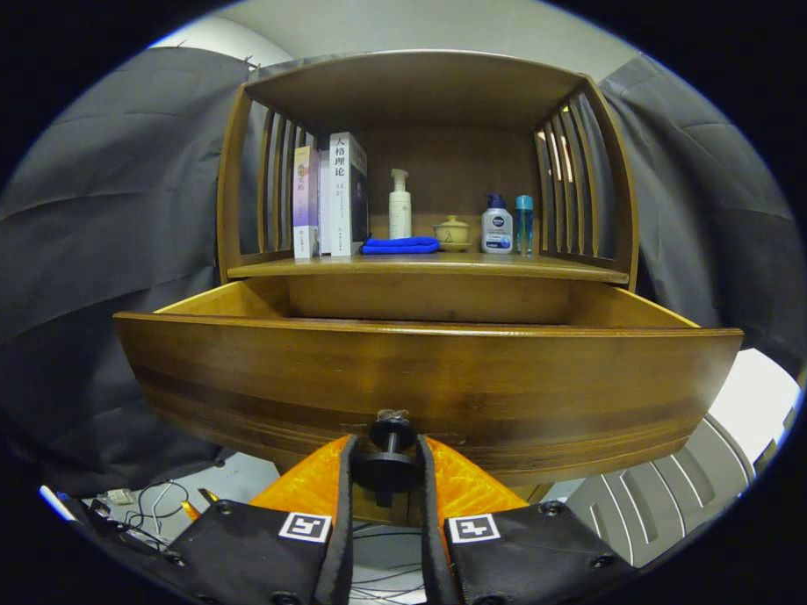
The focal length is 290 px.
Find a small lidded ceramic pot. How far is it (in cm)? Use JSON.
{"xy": [452, 234], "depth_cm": 51.8}
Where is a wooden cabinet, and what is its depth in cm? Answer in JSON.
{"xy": [432, 158], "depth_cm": 54.6}
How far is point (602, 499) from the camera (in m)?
0.368
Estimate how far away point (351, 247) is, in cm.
46.8
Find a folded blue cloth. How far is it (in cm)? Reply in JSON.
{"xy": [399, 245], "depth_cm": 47.9}
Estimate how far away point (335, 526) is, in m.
0.064
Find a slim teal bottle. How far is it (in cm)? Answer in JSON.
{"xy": [523, 224], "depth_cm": 49.6}
